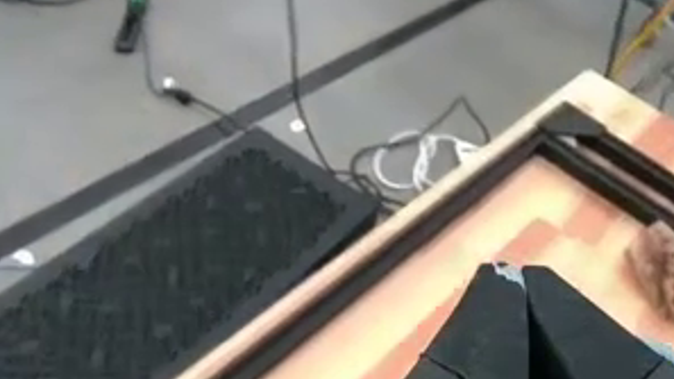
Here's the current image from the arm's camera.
> Estimate the distance from the camera to the spot at pixel x=393, y=293. A rough figure will do.
About 65 cm.
> Estimate the distance from the camera to the spot at pixel x=325, y=325. A rough figure will do.
About 62 cm.
> Estimate the distance from the camera to the spot at pixel x=359, y=12. A rough figure will do.
About 254 cm.
> Estimate the distance from the camera to the spot at pixel x=241, y=162. A rough figure will do.
About 113 cm.
